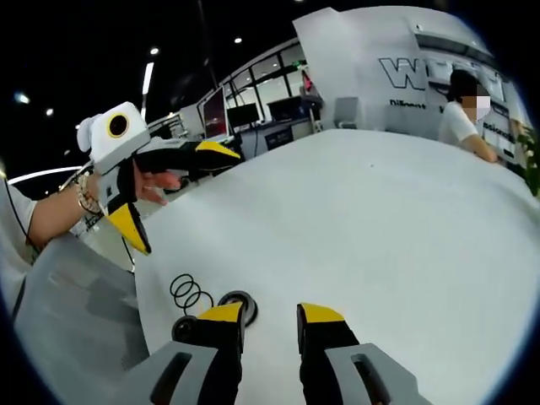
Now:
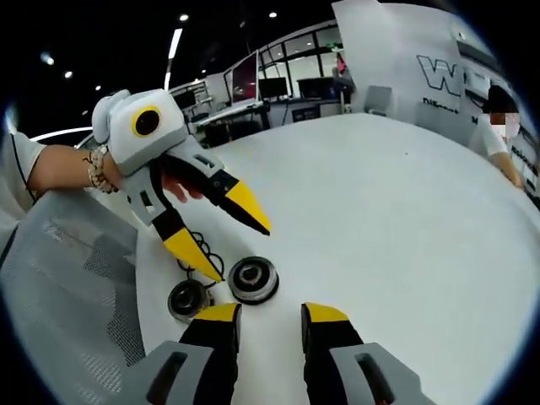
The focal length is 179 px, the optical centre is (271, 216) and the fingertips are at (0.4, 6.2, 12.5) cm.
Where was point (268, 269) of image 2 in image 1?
[247, 300]
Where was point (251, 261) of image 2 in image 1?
[235, 295]
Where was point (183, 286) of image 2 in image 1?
[182, 321]
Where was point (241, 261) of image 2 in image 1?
[226, 295]
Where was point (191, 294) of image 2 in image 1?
[189, 326]
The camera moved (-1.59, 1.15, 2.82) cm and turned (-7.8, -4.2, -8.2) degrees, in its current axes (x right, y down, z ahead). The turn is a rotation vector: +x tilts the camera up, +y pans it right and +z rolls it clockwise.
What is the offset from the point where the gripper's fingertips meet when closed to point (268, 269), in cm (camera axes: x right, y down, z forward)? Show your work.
Same point in image 1: (247, 300)
Lens distortion: too large to triangulate
Depth: about 14.0 cm
Right of the camera: about -0.2 cm
Down from the camera: about 4.3 cm
From the fingertips = (right, down, depth) - fingertips = (-0.2, 4.3, 14.0) - (0.4, 6.2, 12.5) = (-0.6, -1.9, 1.5) cm
Between the fingers? no
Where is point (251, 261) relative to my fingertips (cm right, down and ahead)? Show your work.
Same point in image 1: (235, 295)
Lens distortion: too large to triangulate
Depth: about 14.8 cm
Right of the camera: about -1.7 cm
Down from the camera: about 3.9 cm
From the fingertips = (right, down, depth) - fingertips = (-1.7, 3.9, 14.8) - (0.4, 6.2, 12.5) = (-2.1, -2.3, 2.3) cm
Between the fingers? no
